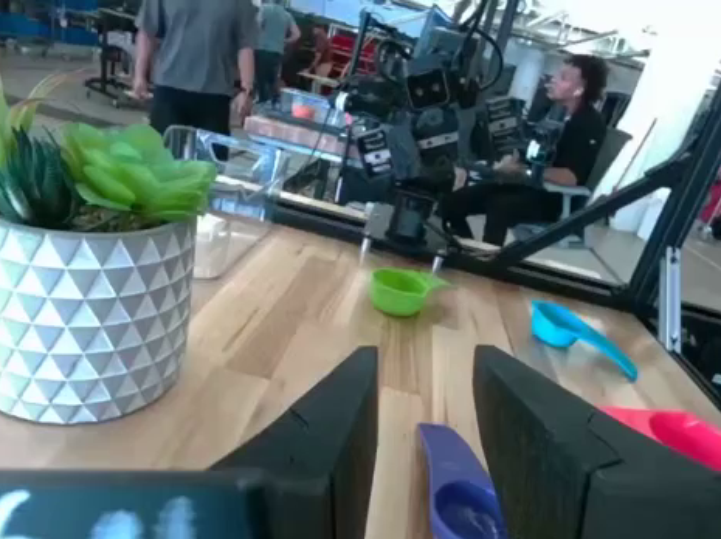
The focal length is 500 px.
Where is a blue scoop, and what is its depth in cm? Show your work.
Position in the image: (560, 327)
Opposite edges: (532, 315), (626, 355)
Size in the image = √((626 − 532)² + (355 − 315)²) = 102 px
Physical size ≈ 11.2 cm
Distance from the camera = focal length × physical size ÷ size in the image = 500 × 11.2 ÷ 102 = 54.9 cm
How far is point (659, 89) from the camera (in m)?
3.70
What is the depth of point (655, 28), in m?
3.67
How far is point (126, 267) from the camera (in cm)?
27.7
